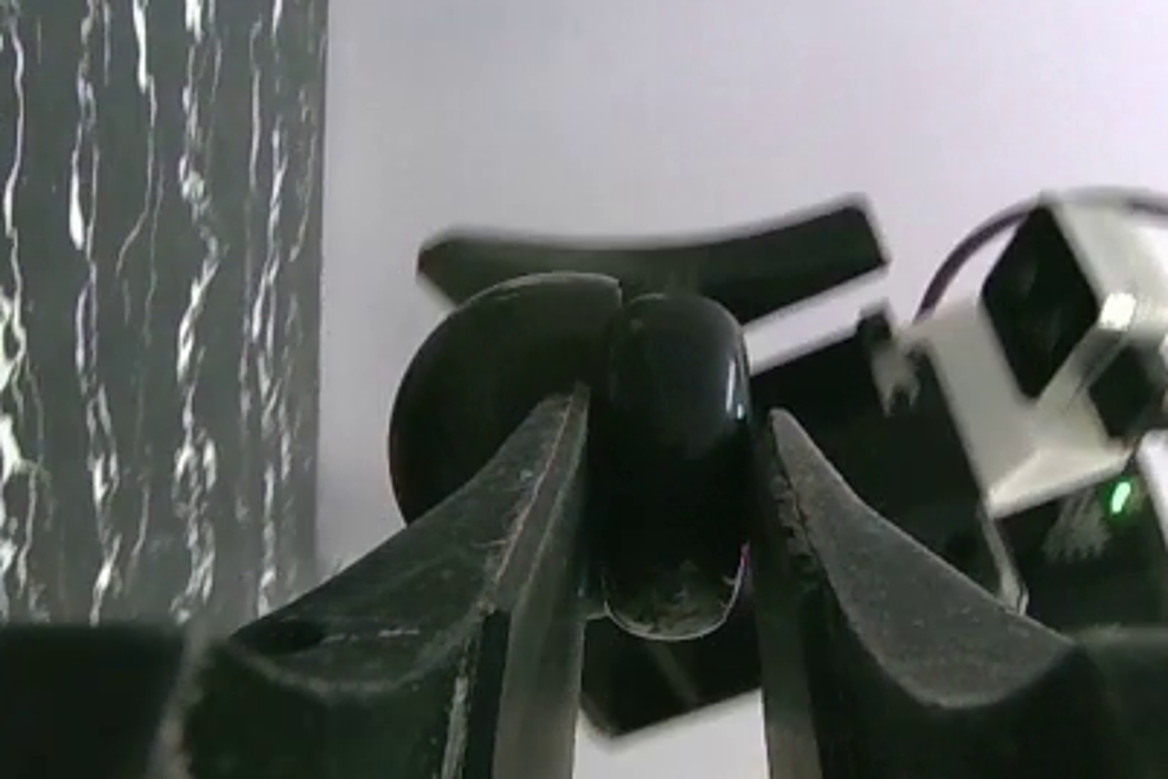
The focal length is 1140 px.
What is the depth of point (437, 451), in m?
0.156
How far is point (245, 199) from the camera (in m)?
0.558
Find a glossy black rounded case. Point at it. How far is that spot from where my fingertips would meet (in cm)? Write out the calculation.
Where the fingertips would meet: pixel (668, 426), depth ≈ 14.9 cm
Glossy black rounded case: pixel (669, 449), depth ≈ 13.3 cm
Forward = object depth - fingertip depth = 13.3 - 14.9 = -1.6 cm
Right of the fingertips ≈ 0.0 cm
Down from the fingertips ≈ 0.1 cm
Total distance = √(forward² + right² + down²) = √((-1.6)² + 0.0² + 0.1²) = 1.6 cm
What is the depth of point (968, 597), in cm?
8.5
